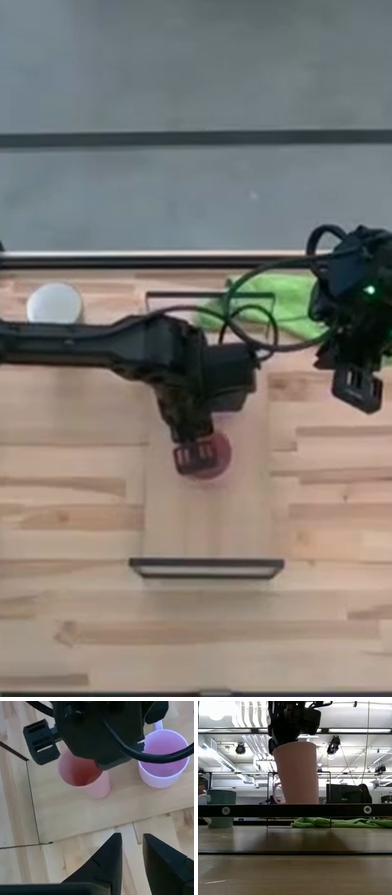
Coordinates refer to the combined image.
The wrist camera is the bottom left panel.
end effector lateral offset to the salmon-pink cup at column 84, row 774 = left: 7 cm
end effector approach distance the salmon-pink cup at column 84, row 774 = 27 cm
